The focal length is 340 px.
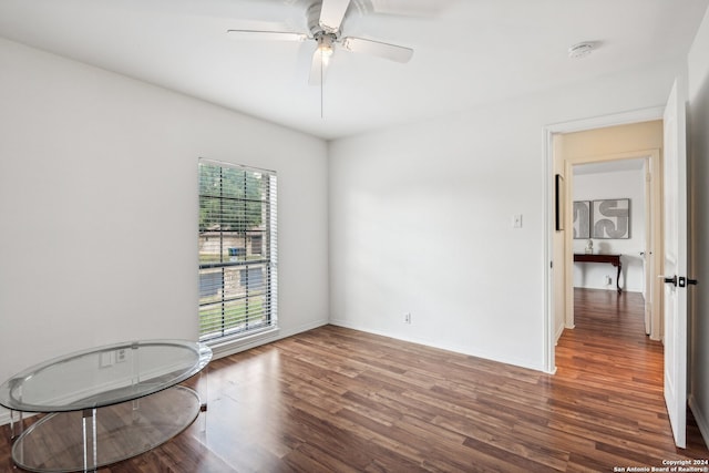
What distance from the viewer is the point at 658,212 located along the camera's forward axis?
3756mm

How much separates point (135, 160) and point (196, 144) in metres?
0.56

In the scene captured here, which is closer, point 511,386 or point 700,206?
point 700,206

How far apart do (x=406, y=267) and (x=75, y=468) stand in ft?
10.1

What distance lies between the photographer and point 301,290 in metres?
4.27

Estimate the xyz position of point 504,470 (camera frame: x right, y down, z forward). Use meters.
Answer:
(0.77, 1.20, 1.77)

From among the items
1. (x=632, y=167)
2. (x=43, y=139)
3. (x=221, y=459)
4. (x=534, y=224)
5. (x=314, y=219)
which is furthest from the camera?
(x=632, y=167)

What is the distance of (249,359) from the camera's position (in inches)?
132

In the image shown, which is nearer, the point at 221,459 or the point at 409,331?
the point at 221,459

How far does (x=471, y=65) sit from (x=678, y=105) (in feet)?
4.14

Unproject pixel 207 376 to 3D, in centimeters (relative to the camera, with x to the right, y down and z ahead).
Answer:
(-126, 120, 294)

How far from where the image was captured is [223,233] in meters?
3.45

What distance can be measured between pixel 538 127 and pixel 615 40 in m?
0.88

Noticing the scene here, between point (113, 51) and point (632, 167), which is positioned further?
point (632, 167)

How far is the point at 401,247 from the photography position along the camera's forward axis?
13.0ft

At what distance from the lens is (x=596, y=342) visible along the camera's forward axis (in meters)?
3.73

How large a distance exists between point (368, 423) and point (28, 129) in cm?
295

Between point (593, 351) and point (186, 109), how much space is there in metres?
4.57

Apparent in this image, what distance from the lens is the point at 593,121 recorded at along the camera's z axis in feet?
9.22

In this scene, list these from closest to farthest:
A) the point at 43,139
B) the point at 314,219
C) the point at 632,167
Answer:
the point at 43,139, the point at 314,219, the point at 632,167

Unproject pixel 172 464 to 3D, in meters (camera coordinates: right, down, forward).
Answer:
(-0.97, 1.21, 1.82)

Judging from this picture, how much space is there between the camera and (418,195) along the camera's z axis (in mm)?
3824

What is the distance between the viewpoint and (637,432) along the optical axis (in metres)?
2.06
